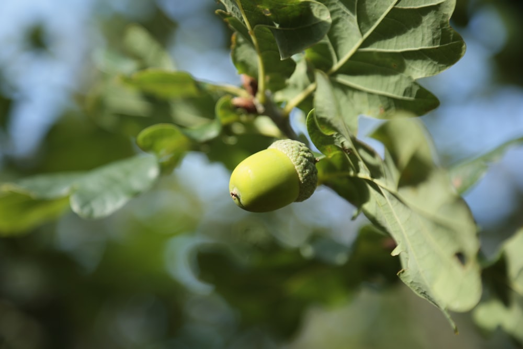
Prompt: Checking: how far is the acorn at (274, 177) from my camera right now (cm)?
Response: Depth: 17.9 cm.

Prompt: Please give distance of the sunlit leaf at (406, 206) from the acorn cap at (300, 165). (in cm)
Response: Roughly 3.3 cm in a straight line.

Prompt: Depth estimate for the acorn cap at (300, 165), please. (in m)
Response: Depth: 0.184 m.

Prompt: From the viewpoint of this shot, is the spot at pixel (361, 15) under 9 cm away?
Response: No

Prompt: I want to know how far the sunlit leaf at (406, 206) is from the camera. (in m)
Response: I'd estimate 0.191 m.

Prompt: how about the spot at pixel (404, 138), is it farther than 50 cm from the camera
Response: No

